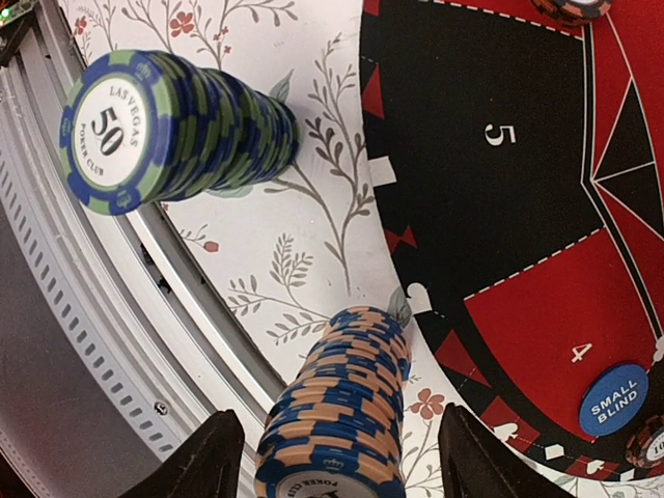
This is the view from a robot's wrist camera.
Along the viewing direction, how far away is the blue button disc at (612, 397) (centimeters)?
13.9 cm
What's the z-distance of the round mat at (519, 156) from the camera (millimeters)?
133 mm
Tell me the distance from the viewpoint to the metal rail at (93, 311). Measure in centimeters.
19.2 cm
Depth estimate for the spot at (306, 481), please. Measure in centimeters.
6.8 cm
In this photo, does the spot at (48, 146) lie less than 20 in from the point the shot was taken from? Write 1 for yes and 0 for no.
1
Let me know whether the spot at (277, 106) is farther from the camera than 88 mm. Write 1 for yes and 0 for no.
1
